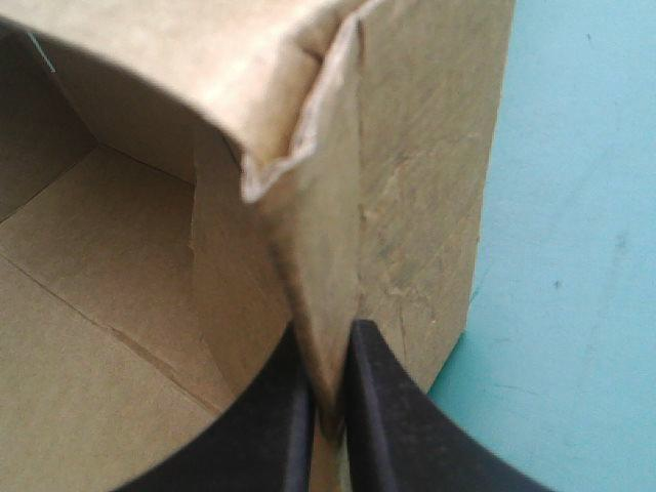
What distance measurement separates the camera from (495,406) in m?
0.23

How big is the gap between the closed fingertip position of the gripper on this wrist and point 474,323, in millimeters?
141

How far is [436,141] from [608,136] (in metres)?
0.20

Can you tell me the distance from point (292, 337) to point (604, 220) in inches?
8.26

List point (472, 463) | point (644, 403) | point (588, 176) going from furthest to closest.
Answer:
point (588, 176)
point (644, 403)
point (472, 463)

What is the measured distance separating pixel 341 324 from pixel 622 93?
0.27 meters

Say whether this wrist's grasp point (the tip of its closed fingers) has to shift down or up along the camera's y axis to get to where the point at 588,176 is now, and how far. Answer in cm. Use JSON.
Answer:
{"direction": "up", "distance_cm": 5.6}

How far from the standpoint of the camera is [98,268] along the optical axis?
0.29m

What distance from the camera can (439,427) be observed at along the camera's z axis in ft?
0.25

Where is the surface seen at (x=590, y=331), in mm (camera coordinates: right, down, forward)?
(119, 49, 230)

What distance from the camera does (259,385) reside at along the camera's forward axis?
0.09 metres

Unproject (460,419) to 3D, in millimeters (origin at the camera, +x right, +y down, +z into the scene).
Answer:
(59, 87, 225)

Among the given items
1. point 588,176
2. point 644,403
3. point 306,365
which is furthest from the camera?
point 588,176

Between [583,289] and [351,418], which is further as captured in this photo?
[583,289]

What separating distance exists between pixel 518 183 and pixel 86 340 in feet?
0.81

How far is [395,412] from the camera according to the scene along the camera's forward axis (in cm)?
7.9

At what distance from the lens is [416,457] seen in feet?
0.22

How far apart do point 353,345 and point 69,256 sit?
0.25 meters

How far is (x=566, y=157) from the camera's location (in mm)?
277

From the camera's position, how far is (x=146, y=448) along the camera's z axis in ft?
0.78

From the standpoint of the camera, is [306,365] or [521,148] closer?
[306,365]

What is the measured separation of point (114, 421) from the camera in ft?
0.82

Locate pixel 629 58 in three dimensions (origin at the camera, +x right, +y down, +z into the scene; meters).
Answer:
(0.179, -0.097, 0.302)

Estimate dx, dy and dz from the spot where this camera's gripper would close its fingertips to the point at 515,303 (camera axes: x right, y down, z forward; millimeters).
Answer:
(89, 7, 122)

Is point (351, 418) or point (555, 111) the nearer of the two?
point (351, 418)

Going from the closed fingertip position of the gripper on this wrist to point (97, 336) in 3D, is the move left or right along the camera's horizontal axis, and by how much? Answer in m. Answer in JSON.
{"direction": "left", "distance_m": 0.125}
